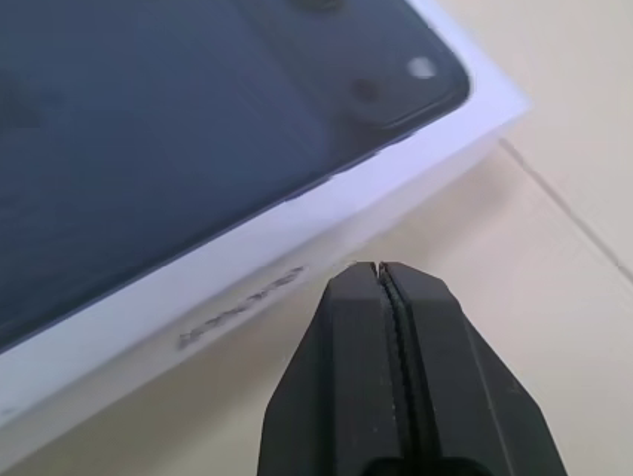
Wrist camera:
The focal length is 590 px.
(1) Please determine how far apart pixel (x=550, y=182) and pixel (x=85, y=380) are. Answer in m. A rough figure will do. Tell me briefly.
Solution: ~0.17 m
(2) Checking: how far is pixel (x=217, y=283) from pixel (x=30, y=228) in m? A rough figure will do. Tell me briefly.
Solution: Estimated: 0.03 m.
(3) How far back from the lens is pixel (x=192, y=234) in m? A rough figure will do. Tell me briefly.
Solution: About 0.10 m from the camera.
(4) How far does pixel (x=85, y=380) lie from the point of view of this shot in m? A rough figure will do. Tell me briefly.
Solution: 0.09 m from the camera.
